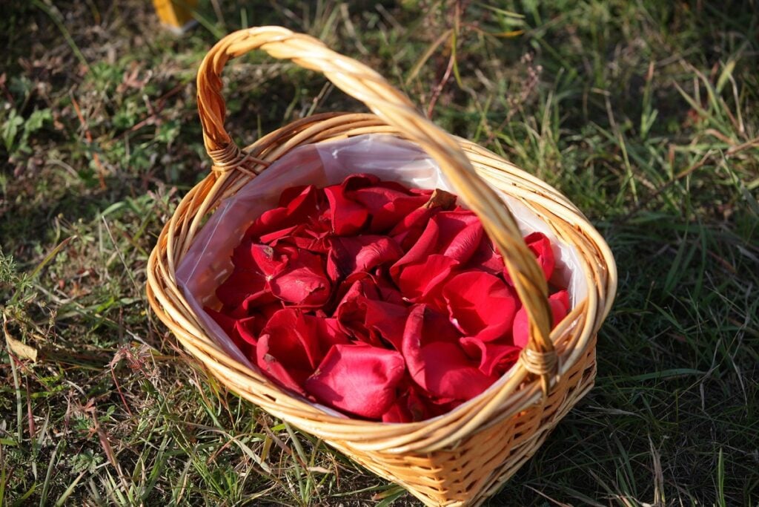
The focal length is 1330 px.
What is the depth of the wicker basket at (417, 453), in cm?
70.7
